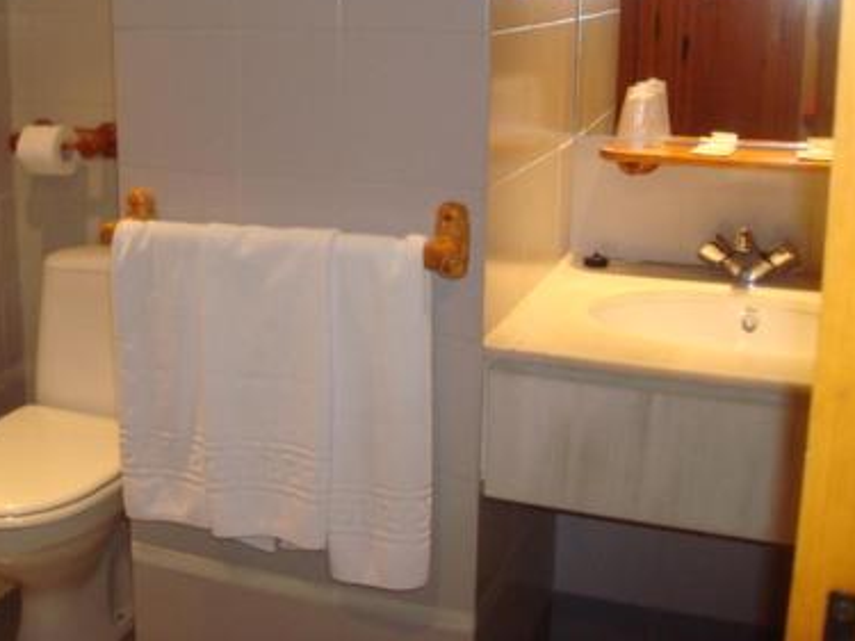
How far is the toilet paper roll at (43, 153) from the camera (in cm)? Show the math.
Opposite edges: (14, 155), (77, 155)
Real size ≈ 14.4 cm
Size in pixels = 77 - 14 = 63 px
Focal length ≈ 1200 px
Depth = focal length * real size / size in pixels = 1200 * 14.4 / 63 = 274.3 cm
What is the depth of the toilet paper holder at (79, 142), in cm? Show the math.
Opposite edges: (7, 138), (117, 141)
Real size ≈ 26.0 cm
Size in pixels = sqrt((117 - 7)^2 + (141 - 138)^2) = 110 px
Depth = focal length * real size / size in pixels = 1200 * 26.0 / 110 = 283.6 cm
